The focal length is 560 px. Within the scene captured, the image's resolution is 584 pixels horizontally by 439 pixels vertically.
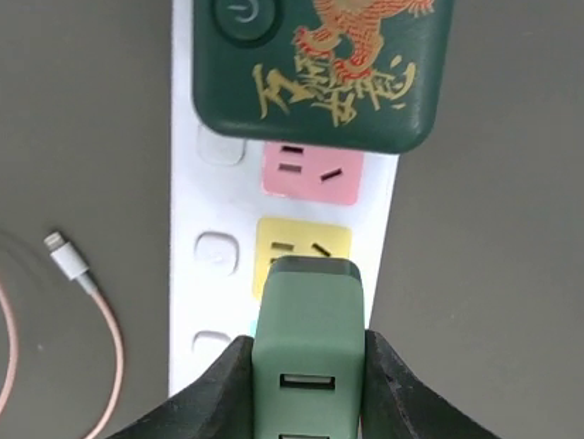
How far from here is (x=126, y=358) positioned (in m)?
0.262

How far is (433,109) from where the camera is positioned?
137mm

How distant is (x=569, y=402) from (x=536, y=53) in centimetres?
15.6

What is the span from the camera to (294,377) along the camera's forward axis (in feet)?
0.394

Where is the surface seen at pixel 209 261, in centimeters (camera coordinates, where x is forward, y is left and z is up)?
(20.8, 3.0, -1.6)

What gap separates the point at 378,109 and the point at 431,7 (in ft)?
0.084

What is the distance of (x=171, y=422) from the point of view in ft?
0.278

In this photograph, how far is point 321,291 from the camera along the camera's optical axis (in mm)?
135

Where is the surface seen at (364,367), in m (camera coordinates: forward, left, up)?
(0.116, -0.016, -0.032)

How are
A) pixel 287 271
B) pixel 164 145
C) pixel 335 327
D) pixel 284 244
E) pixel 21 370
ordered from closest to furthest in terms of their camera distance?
pixel 335 327
pixel 287 271
pixel 284 244
pixel 164 145
pixel 21 370

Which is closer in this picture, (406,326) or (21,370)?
(406,326)

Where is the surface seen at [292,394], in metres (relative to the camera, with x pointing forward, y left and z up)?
(0.119, 0.000, -0.038)

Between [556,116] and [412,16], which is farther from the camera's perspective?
[556,116]

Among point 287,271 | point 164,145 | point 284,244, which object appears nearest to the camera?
point 287,271

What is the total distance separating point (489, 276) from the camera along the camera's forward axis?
0.748 feet

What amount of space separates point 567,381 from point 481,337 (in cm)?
4.7

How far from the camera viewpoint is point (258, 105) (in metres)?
0.140

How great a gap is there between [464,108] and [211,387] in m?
0.153

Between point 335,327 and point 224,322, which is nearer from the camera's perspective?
point 335,327

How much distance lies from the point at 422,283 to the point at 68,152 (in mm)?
156

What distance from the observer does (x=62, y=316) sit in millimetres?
259

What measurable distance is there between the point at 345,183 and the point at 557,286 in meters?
0.107

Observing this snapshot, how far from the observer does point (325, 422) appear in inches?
4.75
